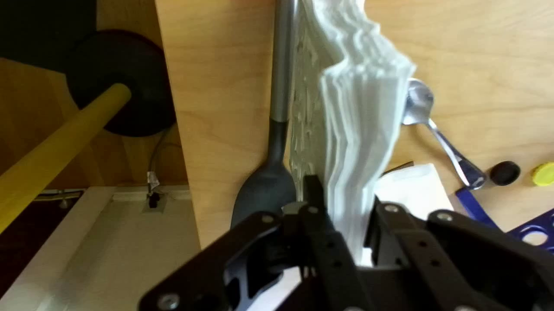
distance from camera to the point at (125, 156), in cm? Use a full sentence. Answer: Seen from the camera, the point at (125, 156) lies at a depth of 121.3 cm.
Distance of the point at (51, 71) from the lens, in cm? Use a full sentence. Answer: Along the camera's viewing axis, the point at (51, 71) is 104.0 cm out.
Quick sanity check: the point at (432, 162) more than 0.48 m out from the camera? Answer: no
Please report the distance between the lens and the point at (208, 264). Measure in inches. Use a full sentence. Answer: The point at (208, 264) lies at roughly 3.8 in from the camera.
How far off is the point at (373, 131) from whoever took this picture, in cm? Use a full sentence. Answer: From where the picture was taken, the point at (373, 131) is about 13.0 cm away.
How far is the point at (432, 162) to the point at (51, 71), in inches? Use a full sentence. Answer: The point at (51, 71) lies at a distance from the point at (432, 162) of about 46.3 in.
